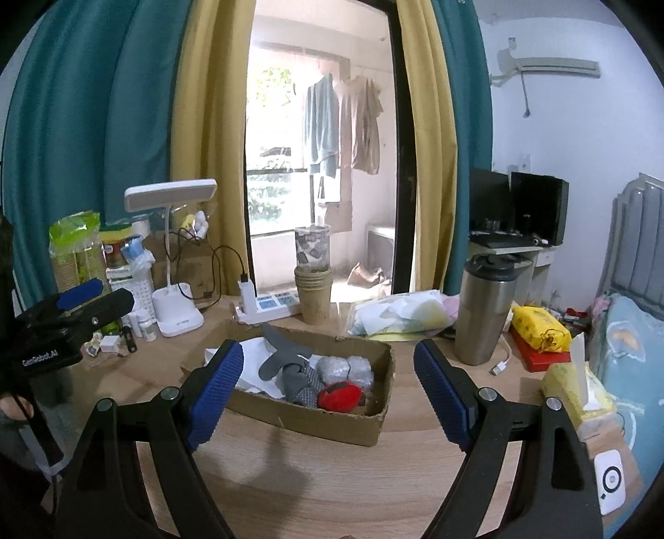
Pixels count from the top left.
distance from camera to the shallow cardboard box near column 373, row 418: 21.1 centimeters
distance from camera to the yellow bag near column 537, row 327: 32.1 centimeters
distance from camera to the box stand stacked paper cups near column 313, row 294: 47.6 centimeters
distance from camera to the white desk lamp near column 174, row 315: 47.1 centimeters
